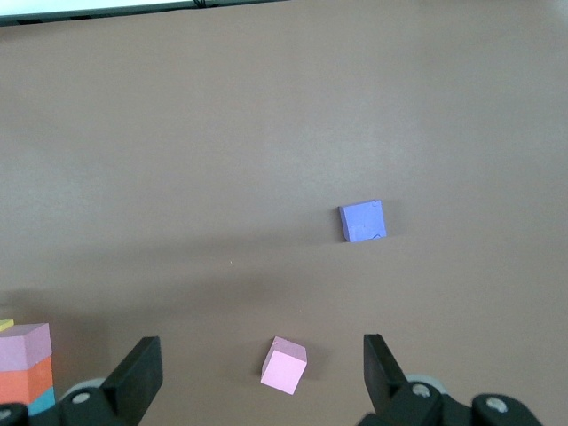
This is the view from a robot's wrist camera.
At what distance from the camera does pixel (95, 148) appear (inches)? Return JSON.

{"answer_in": 24.0}

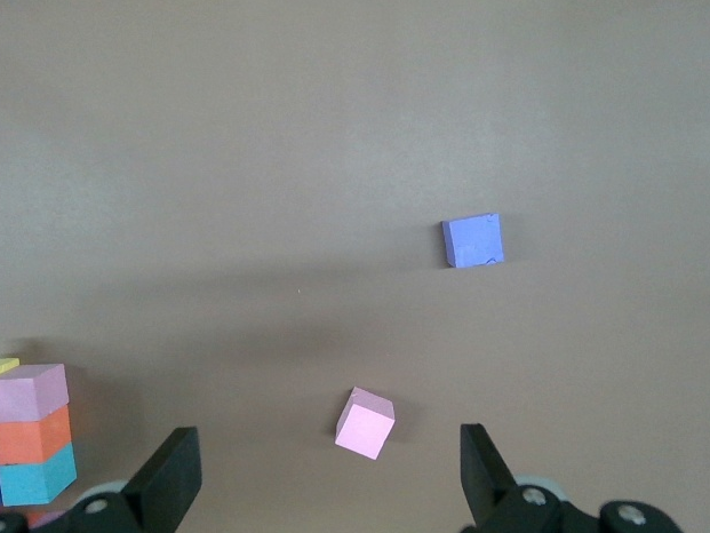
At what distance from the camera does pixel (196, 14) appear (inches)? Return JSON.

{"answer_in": 22.6}

